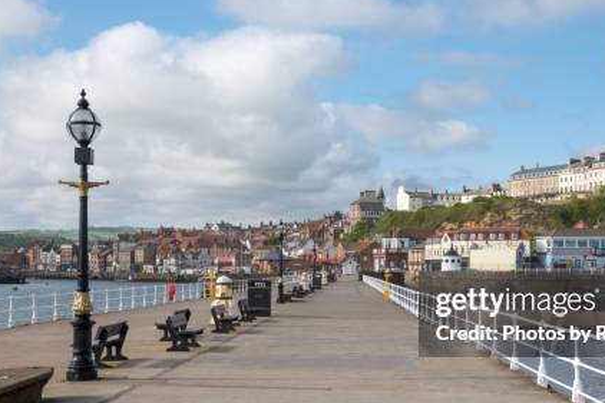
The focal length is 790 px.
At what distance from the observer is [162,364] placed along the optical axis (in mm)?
14975

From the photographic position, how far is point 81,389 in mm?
11907

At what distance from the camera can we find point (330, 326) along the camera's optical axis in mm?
25972

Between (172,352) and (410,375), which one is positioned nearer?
(410,375)

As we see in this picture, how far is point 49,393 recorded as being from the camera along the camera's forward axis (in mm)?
11486

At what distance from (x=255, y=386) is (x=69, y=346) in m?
8.00

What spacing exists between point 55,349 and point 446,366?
890 centimetres

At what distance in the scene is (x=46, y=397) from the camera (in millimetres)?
11067

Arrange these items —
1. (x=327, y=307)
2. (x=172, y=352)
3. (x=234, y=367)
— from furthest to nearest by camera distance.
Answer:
(x=327, y=307), (x=172, y=352), (x=234, y=367)

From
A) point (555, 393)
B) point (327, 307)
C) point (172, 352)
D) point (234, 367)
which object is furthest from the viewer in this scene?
point (327, 307)

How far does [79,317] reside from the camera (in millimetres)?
13178

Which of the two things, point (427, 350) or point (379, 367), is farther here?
point (427, 350)

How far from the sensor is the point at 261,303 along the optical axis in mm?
29834

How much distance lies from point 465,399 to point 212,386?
387cm

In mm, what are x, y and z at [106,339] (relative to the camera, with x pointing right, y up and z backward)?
(-3713, -2622, -15114)

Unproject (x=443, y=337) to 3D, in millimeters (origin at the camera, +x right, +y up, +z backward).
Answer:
(3904, -3772, -21551)

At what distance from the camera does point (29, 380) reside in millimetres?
10102

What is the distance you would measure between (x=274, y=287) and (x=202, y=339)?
52.0 meters

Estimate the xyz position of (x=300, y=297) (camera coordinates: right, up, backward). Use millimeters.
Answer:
(-126, -5974, -48798)

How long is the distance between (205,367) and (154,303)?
26.4m

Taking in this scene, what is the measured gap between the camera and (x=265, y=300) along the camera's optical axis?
2991cm

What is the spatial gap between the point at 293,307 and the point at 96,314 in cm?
986
